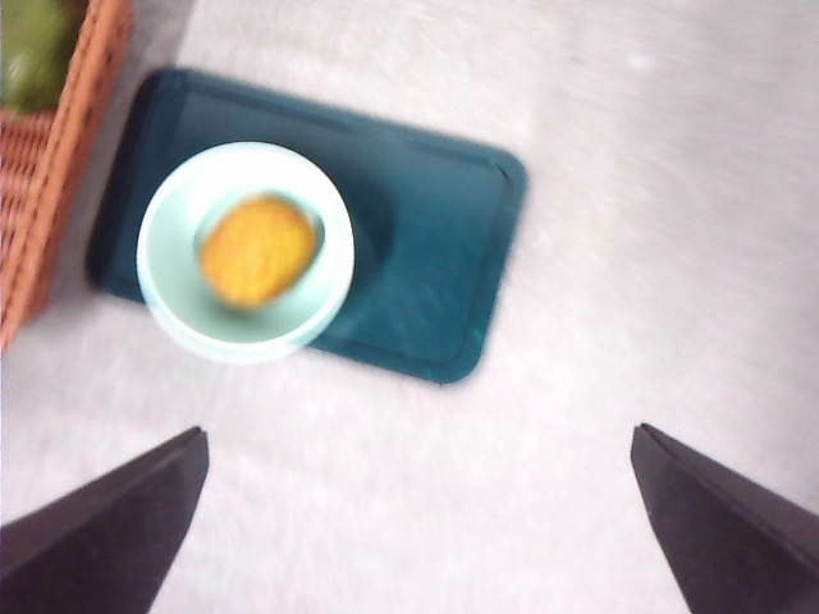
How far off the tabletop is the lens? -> ~38.3 cm
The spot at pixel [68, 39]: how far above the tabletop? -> ~5.2 cm
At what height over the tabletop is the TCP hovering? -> ~25.8 cm
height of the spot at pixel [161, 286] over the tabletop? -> ~5.5 cm
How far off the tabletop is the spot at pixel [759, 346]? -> ~0.0 cm
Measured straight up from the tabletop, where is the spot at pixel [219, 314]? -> ~3.4 cm
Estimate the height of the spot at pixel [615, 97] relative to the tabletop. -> ~0.0 cm
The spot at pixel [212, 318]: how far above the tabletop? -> ~3.8 cm
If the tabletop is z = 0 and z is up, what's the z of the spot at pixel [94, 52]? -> ~6.2 cm
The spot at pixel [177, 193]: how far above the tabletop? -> ~5.6 cm
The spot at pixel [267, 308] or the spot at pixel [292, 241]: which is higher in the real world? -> the spot at pixel [292, 241]
